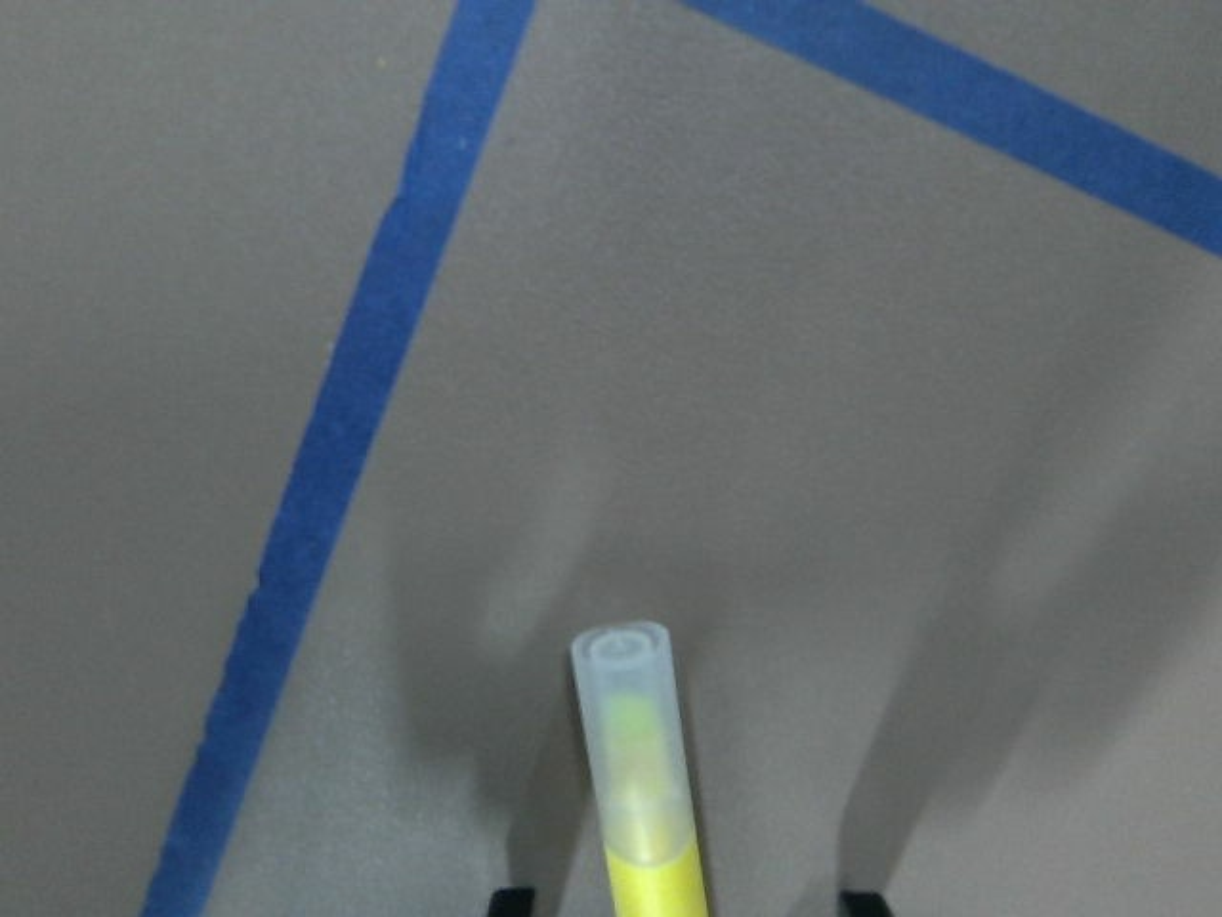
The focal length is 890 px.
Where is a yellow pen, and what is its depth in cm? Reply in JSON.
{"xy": [640, 782], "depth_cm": 14.1}
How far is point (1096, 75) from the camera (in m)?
0.129
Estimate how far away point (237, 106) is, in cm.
12.5
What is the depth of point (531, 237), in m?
0.131
